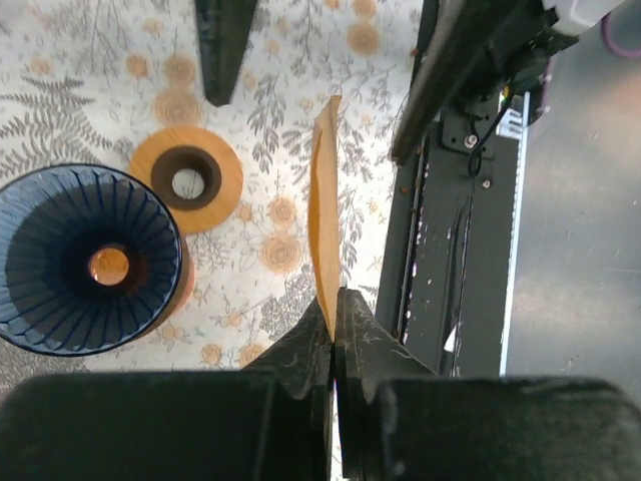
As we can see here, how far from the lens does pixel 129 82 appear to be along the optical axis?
42.6cm

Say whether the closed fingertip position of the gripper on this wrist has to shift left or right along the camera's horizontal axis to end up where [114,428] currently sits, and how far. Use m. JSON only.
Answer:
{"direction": "left", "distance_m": 0.023}

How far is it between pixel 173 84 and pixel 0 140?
15.7 centimetres

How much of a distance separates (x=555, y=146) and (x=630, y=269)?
0.622 feet

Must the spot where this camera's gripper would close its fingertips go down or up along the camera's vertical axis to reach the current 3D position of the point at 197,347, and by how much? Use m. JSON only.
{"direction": "down", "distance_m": 0.080}

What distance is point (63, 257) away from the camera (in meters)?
0.267

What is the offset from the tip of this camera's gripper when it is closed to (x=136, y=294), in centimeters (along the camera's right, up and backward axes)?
(-11.6, -1.2, -11.3)

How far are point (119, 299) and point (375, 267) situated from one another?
26.3 centimetres

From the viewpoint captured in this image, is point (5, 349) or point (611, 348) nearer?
point (5, 349)

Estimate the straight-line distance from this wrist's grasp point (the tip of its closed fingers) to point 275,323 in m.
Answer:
0.290

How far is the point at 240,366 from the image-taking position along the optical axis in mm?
420

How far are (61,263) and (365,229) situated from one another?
28.2cm

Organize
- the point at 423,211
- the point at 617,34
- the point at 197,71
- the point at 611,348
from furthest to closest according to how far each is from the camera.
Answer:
the point at 617,34, the point at 611,348, the point at 423,211, the point at 197,71

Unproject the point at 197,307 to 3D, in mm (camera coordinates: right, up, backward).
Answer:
(-115, -63, -414)

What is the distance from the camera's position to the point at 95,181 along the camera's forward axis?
23.5 cm

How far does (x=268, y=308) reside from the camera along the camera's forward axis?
0.429 meters

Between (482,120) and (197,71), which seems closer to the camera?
(197,71)

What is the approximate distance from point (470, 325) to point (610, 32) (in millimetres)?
463

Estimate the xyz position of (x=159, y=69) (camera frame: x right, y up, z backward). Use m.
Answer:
(-0.157, 0.168, -0.433)

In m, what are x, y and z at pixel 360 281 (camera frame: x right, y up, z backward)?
(0.042, -0.043, -0.452)

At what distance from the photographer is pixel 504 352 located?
47.7cm

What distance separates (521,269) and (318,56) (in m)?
0.336

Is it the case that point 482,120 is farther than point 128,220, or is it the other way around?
point 482,120

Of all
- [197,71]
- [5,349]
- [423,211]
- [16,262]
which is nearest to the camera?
[16,262]

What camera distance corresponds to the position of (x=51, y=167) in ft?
0.722

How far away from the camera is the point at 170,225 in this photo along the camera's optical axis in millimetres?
232

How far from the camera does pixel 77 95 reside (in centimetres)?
41.4
